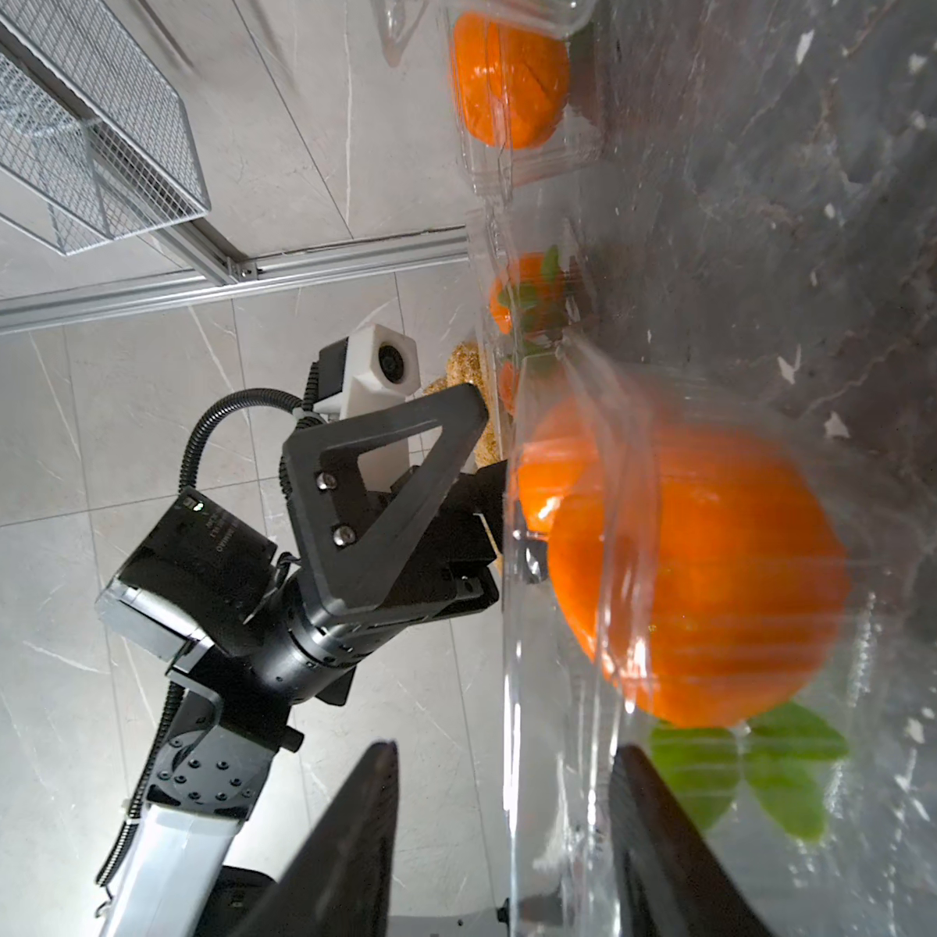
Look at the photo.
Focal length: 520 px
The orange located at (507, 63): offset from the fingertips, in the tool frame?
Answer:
Left 0.3 centimeters, then up 13.7 centimeters, then forward 23.8 centimeters.
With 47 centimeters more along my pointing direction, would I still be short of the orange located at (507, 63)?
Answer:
No.
